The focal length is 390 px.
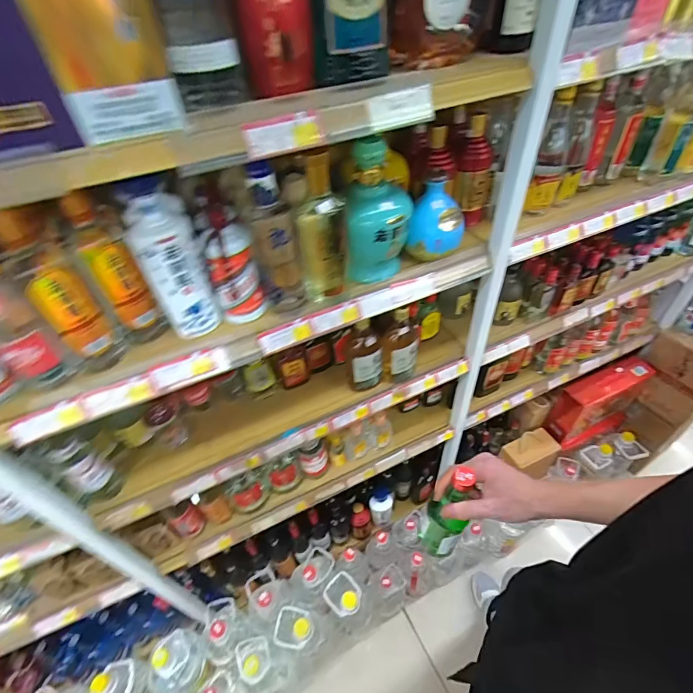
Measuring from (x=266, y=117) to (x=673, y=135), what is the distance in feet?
2.735

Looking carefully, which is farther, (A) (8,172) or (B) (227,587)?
(B) (227,587)

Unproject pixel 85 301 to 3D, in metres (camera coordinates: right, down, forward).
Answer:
(-0.355, -0.061, 0.530)

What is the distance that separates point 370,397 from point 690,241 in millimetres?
1038

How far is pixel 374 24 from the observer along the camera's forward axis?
45.5 centimetres

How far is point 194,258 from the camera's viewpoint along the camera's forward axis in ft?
1.827

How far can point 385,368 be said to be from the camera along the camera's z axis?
3.040ft

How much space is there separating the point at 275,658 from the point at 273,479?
0.630 meters

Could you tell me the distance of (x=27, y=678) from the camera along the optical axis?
43.90 inches

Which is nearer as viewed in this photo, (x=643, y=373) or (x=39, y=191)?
(x=39, y=191)

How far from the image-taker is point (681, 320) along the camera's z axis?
4.321 feet

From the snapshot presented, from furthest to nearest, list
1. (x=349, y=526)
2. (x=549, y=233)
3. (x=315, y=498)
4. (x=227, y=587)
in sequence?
1. (x=349, y=526)
2. (x=227, y=587)
3. (x=315, y=498)
4. (x=549, y=233)

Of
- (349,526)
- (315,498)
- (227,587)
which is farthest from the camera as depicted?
(349,526)

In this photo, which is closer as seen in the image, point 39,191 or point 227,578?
point 39,191

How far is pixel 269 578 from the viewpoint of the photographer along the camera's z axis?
1.301 meters

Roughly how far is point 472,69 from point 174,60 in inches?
15.28

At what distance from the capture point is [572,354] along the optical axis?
1.213 meters

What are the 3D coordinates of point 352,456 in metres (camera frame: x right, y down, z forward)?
(0.017, 0.311, 1.099)

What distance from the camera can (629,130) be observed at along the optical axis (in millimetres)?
796

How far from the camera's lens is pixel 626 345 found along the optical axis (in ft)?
4.378

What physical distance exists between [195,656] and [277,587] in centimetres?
28.8

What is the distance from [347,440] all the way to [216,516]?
1.263 ft

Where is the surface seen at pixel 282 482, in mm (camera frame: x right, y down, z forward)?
(-168, 359, 1030)
